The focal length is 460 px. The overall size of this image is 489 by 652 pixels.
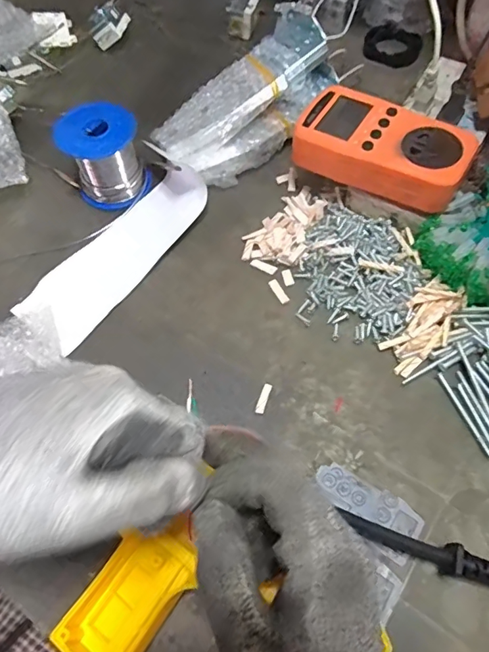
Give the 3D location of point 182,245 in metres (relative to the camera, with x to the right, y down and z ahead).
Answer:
(-0.051, -0.066, 0.381)

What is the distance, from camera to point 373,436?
0.310 metres

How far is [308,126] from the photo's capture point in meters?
0.352

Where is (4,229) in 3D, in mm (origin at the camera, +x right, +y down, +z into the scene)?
(-205, -82, 396)

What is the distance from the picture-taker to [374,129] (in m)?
0.342

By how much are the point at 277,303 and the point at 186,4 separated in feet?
1.390

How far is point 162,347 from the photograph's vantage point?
34.4 centimetres

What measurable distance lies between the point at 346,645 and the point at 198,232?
11.88 inches

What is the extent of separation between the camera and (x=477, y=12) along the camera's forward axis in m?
0.408

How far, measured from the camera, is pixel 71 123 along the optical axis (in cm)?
36.9

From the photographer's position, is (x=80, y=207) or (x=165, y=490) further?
(x=80, y=207)

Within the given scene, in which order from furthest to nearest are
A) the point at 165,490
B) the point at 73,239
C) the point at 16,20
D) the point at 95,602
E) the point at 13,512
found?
the point at 16,20 → the point at 73,239 → the point at 95,602 → the point at 165,490 → the point at 13,512

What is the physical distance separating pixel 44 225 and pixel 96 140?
8.7 cm

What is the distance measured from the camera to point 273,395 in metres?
0.323

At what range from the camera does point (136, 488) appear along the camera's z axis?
0.174m

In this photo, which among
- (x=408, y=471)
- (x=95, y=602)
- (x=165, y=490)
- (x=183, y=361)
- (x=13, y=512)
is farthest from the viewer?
(x=183, y=361)

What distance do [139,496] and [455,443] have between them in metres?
0.223

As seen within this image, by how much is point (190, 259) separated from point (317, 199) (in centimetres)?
11.9

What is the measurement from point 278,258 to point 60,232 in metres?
0.186

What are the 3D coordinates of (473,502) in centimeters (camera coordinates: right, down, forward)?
(14.2, 10.9, 28.8)

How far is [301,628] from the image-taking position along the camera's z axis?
0.172m

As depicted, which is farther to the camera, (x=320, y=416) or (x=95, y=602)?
(x=320, y=416)

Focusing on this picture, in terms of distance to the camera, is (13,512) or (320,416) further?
(320,416)
